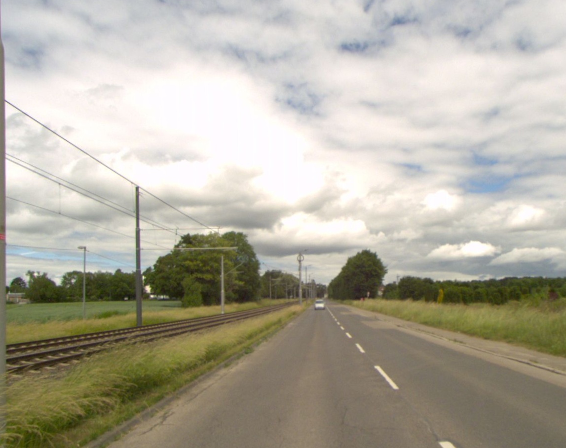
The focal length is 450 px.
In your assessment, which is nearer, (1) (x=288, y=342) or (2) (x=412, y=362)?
(2) (x=412, y=362)

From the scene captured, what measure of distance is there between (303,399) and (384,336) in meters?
13.6

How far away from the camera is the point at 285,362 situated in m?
12.5

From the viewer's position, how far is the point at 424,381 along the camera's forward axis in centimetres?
879

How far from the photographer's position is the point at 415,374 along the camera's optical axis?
957cm

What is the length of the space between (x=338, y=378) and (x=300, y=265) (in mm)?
57796

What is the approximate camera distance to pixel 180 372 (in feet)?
26.3

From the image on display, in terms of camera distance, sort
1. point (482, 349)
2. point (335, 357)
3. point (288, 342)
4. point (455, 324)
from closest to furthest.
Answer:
point (335, 357)
point (482, 349)
point (288, 342)
point (455, 324)

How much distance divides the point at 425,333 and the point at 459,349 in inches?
263

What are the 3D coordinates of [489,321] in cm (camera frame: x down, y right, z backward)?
(418, 908, -1858)

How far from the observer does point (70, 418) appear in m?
4.58

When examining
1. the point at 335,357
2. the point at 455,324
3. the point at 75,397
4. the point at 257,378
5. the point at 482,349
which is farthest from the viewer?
the point at 455,324

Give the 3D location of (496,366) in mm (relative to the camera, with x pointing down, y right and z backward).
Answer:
(3524, 5375, -10475)

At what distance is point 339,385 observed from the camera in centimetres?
851

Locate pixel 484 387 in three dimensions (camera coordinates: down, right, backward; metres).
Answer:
(3.10, 3.91, -8.01)

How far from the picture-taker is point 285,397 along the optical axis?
767 cm

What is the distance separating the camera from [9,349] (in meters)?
17.9

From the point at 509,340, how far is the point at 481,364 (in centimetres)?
547

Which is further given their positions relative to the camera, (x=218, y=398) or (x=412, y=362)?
(x=412, y=362)

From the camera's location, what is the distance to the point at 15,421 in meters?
4.12

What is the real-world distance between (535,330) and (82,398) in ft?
52.4

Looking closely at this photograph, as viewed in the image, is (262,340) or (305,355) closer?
(305,355)

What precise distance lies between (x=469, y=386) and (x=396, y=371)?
220 centimetres
